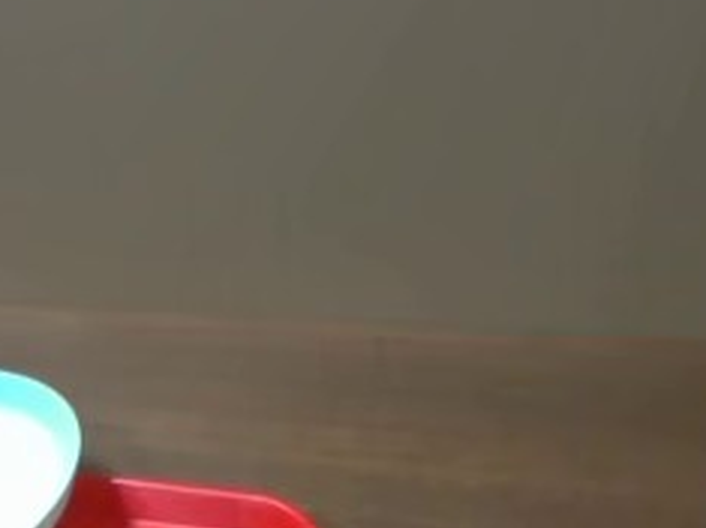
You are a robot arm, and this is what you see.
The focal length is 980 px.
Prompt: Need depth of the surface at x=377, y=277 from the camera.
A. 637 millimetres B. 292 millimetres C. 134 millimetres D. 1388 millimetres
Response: A.

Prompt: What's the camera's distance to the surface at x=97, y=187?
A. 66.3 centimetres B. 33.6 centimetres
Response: A.

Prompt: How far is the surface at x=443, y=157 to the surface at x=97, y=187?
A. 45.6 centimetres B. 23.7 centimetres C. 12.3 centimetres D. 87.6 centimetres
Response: B.

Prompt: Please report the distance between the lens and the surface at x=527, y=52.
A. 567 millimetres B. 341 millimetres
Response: A.

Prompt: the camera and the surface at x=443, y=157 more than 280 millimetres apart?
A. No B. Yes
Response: B.

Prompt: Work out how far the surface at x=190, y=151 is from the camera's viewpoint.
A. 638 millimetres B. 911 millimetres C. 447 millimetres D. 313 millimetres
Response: A.

